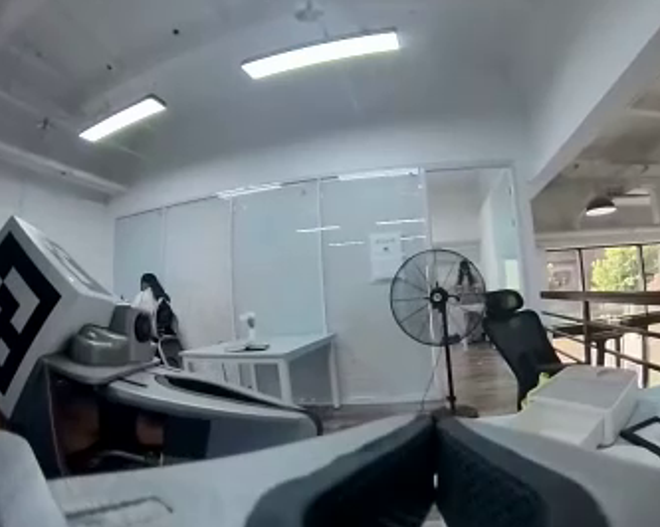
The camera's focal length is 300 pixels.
[request] Out of point (x=260, y=28) and point (x=276, y=411), which is closer in?
[reply] That's point (x=276, y=411).
[request] Out of point (x=165, y=175) and the sheets @ (x=385, y=254), which is closer in?
[reply] That's the sheets @ (x=385, y=254).
[request] Tell me the distance between the sheets @ (x=385, y=254) and point (x=165, y=175).
[reply] My estimate is 3.26 metres.
